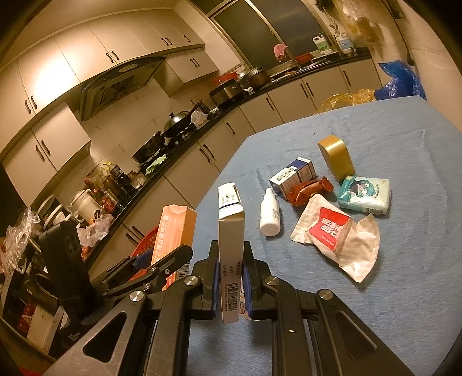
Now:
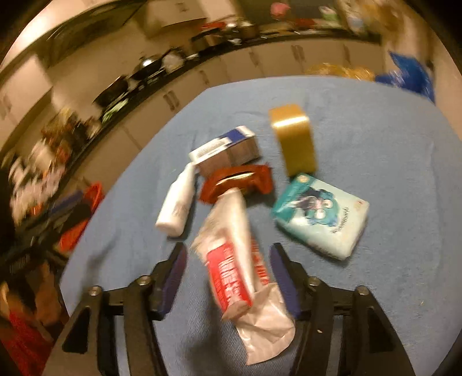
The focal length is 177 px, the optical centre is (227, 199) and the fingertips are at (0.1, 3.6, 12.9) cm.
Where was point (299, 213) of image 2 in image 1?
[353, 195]
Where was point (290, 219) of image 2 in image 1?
[349, 199]
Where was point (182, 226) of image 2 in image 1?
[279, 225]
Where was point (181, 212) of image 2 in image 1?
[277, 216]
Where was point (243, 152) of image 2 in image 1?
[306, 173]
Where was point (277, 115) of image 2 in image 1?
[324, 143]
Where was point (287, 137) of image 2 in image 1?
[335, 155]
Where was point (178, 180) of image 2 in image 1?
[265, 198]
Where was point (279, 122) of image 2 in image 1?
[327, 147]
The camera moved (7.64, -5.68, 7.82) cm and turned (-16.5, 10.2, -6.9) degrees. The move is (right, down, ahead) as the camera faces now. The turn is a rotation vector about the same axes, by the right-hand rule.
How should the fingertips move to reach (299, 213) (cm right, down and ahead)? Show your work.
Match in image 1: (353, 195)
Lens distortion: large, but it mostly cancels out here
With the camera's turn undone = (353, 195) rotated by (16.5, -10.2, 6.9) degrees = (316, 158)
Shift in y = 158 - 213 = -55 px
Pixels from centre = 158 - 199 = -41 px
Depth = (focal length * move down - pixels from centre * move ahead) / shift = (177 * (-5.68) - (-41) * 7.82) / (-55) = (-1005.36 - (-320.62)) / (-55) = -684.74 / (-55) = 12.4 cm
Right of the camera ≈ 5.4 cm
Down from the camera ≈ 1.1 cm
From the fingertips = (right, down, depth) - fingertips = (5.4, 1.1, 12.4) - (0.1, 3.6, 12.9) = (5.3, -2.5, -0.5) cm
Between the fingers? no
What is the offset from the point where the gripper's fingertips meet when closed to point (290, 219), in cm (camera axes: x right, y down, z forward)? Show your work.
Match in image 1: (349, 199)
Lens distortion: large, but it mostly cancels out here
With the camera's turn undone = (349, 199) rotated by (16.5, -10.2, 6.9) degrees = (312, 161)
Shift in y = 161 - 219 = -58 px
Pixels from centre = 161 - 199 = -38 px
Depth = (focal length * move down - pixels from centre * move ahead) / shift = (177 * (-5.68) - (-38) * 7.82) / (-58) = (-1005.36 - (-297.16)) / (-58) = -708.2 / (-58) = 12.2 cm
Right of the camera = (x - centre x) * depth / focal length = (290 - 227) * 12.2 / 177 = 4.3 cm
Down from the camera = (y - centre y) * depth / focal length = (219 - 199) * 12.2 / 177 = 1.4 cm
From the fingertips = (right, down, depth) - fingertips = (4.3, 1.4, 12.2) - (0.1, 3.6, 12.9) = (4.2, -2.2, -0.7) cm
Between the fingers? no
